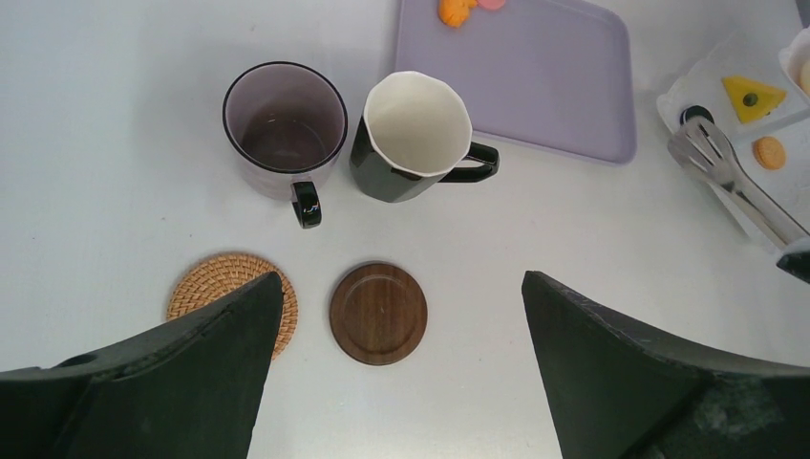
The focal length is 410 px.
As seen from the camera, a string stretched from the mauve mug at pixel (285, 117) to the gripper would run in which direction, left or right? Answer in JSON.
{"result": "right"}

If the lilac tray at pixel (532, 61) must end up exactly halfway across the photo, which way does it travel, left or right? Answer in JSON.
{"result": "left"}

